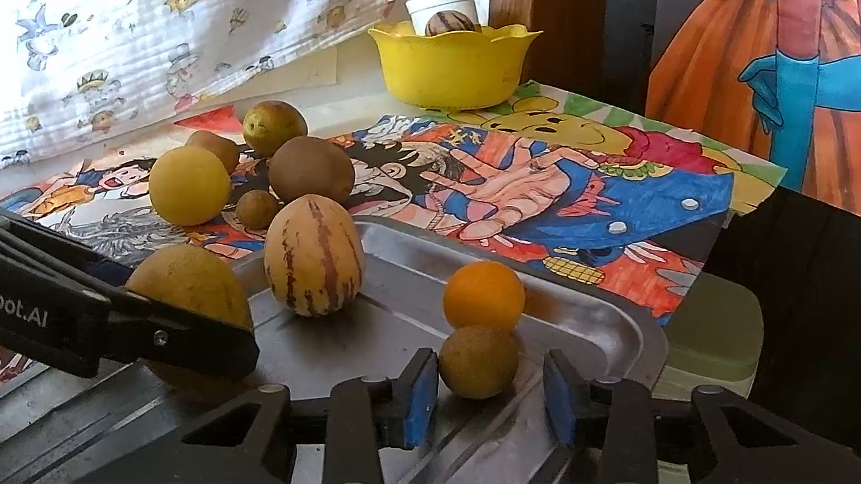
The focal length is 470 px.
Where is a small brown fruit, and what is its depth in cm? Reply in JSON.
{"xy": [310, 165], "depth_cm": 28.0}
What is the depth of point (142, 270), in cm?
14.0
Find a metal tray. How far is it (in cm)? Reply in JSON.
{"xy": [497, 441], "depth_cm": 14.7}
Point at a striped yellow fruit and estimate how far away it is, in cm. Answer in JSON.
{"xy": [314, 258], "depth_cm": 18.5}
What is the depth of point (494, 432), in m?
0.151
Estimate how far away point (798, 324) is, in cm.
70.7
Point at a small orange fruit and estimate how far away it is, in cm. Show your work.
Pixel: (484, 292)
Edge pixels: (444, 293), (525, 297)
Span in the image = √((525 - 444)² + (297 - 293)²) = 81 px
Physical span ≈ 3.2 cm
Distance from the camera = focal length × physical span / span in the image = 470 × 3.2 / 81 = 18.6 cm
